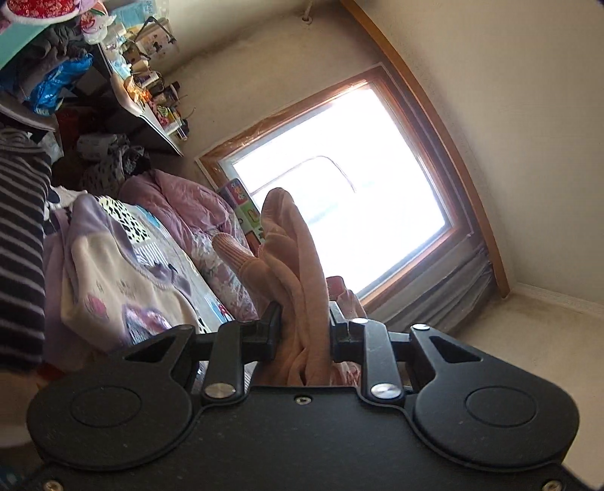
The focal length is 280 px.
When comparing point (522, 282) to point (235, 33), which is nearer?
point (235, 33)

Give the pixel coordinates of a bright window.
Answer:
[340, 181]

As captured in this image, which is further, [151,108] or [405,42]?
[405,42]

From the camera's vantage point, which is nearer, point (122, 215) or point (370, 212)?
point (122, 215)

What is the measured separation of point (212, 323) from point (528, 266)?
8.108ft

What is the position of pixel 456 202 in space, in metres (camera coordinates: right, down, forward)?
(1.307, -0.346, 2.141)

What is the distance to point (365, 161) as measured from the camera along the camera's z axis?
201.3 centimetres

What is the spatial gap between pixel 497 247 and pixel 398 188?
1076mm

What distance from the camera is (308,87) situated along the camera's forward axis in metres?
1.819

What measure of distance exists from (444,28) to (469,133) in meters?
0.828

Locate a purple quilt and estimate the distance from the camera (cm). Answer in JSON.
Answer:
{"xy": [181, 200], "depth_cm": 142.0}

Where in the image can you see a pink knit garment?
(291, 264)

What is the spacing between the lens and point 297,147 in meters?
1.897

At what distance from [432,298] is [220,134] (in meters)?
1.991

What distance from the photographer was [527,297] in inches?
75.76

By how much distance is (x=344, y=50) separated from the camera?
1844 millimetres

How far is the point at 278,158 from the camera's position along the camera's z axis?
1876mm

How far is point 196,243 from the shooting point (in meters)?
1.348

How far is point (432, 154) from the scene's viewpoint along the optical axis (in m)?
2.064

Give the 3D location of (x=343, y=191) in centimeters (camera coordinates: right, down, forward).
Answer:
(28.9, -37.0, 199.2)
